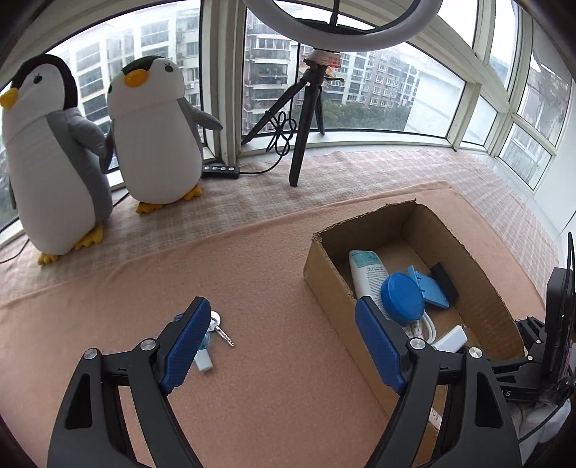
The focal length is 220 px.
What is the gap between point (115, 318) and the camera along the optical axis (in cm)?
17.1

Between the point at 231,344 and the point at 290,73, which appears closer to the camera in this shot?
the point at 231,344

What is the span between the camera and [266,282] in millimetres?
222

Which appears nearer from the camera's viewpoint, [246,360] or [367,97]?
[246,360]

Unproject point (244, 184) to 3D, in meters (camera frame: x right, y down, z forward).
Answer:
(-0.060, -0.083, 0.326)

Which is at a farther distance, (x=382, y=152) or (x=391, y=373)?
(x=382, y=152)

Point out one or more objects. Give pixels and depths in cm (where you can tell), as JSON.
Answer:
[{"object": "key", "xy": [224, 333], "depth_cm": 18.1}, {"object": "cable remote", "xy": [220, 171]}, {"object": "black tripod", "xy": [306, 118], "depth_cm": 29.1}, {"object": "open cardboard box", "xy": [324, 266], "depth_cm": 17.1}]

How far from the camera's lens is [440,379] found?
0.053 metres

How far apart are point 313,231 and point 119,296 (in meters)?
0.244

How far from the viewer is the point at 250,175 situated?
0.346m

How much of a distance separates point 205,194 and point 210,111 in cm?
13.6

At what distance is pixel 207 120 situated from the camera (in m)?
0.251

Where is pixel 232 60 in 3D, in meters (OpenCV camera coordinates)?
(-0.071, -0.247, 0.226)

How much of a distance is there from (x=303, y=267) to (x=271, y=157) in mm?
239

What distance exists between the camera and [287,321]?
19.6 centimetres

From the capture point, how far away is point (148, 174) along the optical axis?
235 mm

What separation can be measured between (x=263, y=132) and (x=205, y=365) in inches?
15.66

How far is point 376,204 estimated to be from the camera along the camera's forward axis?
1.056 feet
